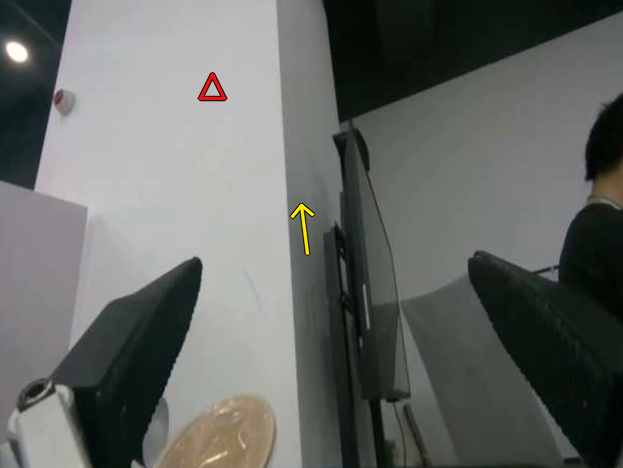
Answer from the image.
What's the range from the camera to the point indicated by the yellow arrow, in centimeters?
103.7 cm

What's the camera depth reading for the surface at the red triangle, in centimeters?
111.7 cm

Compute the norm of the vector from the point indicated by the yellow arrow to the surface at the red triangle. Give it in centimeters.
44.2 cm

